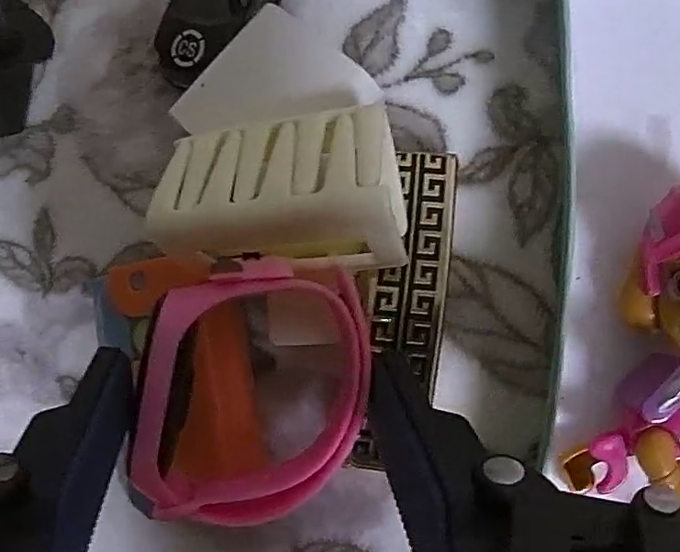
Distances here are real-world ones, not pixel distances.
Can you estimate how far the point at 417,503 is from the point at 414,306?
2.2 in
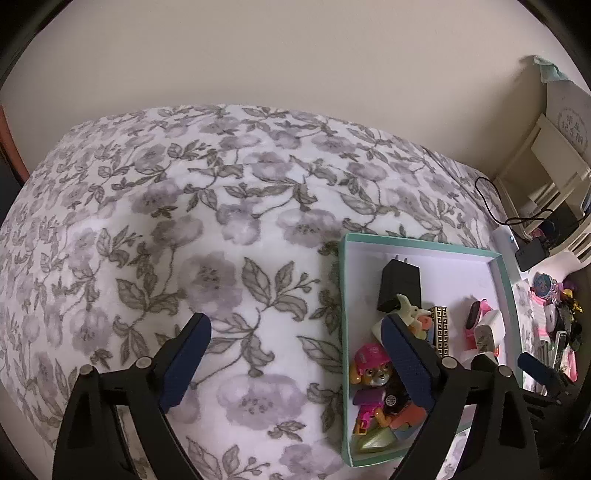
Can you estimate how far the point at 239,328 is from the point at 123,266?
6.3 in
